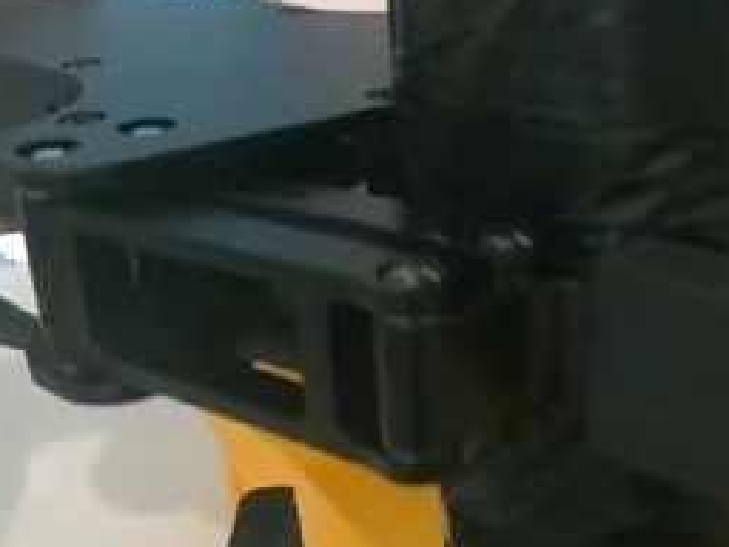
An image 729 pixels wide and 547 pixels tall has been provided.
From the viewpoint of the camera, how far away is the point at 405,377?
87mm

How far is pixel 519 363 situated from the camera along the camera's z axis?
0.095 meters

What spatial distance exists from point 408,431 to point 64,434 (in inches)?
19.90

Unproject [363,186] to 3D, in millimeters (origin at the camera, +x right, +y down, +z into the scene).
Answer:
(0, -9, 119)

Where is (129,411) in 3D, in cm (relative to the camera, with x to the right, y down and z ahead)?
(-11.7, 7.0, 57.9)

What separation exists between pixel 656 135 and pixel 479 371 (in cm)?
2.4

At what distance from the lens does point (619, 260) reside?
0.089m

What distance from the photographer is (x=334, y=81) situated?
128 mm

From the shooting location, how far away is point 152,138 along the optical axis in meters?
0.112

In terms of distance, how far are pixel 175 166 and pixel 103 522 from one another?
1.419 ft

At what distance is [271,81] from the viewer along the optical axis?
0.129 meters

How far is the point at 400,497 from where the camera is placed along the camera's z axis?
0.523 metres

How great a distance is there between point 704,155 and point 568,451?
0.032 meters

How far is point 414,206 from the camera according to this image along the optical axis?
0.335ft

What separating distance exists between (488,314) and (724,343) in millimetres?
19

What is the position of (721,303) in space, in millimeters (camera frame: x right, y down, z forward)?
(27, 2, 82)

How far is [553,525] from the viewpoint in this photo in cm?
11.0
